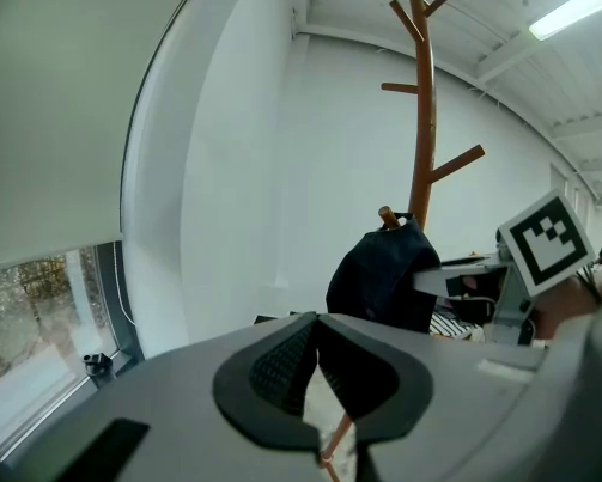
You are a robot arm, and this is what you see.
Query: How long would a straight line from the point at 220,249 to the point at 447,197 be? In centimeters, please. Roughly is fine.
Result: 197
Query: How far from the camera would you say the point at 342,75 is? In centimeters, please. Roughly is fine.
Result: 125
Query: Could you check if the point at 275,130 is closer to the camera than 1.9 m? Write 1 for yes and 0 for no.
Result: 1
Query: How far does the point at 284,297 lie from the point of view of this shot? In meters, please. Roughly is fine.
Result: 1.65
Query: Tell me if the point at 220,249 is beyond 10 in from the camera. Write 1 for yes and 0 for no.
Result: 1
